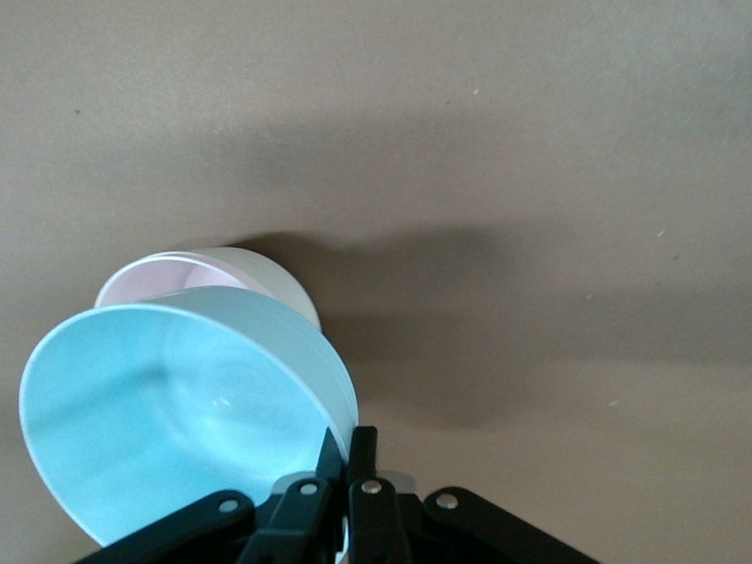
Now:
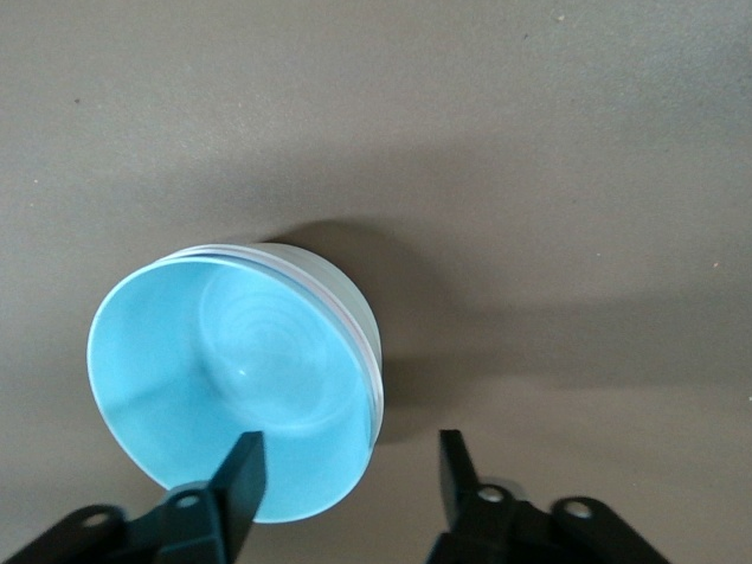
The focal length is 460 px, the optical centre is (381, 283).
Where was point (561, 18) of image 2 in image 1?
[479, 87]
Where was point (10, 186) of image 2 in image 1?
[15, 177]
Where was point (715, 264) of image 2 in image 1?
[593, 293]
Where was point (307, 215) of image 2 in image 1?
[269, 224]
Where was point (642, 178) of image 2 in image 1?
[538, 219]
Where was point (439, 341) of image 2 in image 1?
[375, 336]
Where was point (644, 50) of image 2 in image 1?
[542, 119]
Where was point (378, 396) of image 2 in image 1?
moved
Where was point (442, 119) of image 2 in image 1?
[382, 157]
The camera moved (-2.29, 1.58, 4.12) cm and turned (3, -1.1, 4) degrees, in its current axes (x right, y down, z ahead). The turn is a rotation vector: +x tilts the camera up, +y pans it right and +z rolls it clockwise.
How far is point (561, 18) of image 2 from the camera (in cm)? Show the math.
In image 1: (479, 87)
Lens distortion: small
Without the rotation = (479, 87) rotated by (-3, 1.1, -4) degrees = (473, 108)
Parallax in y = 108 − 18 = 90 px
Pixels from centre = 108 − 283 = -175 px
Depth = (focal length × move down − pixels from centre × move ahead) / parallax = (460 × 1.58 − (-175) × 4.12) / 90 = (726.8 − (-721)) / 90 = 1447.8 / 90 = 16.1 cm
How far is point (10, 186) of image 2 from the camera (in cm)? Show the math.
In image 1: (15, 177)
Lens distortion: small
Without the rotation = (15, 177) rotated by (-3, 1.1, -4) degrees = (27, 228)
Parallax in y = 228 − 186 = 42 px
Pixels from centre = 228 − 283 = -55 px
Depth = (focal length × move down − pixels from centre × move ahead) / parallax = (460 × 1.58 − (-55) × 4.12) / 42 = (726.8 − (-226.6)) / 42 = 953.4 / 42 = 22.7 cm
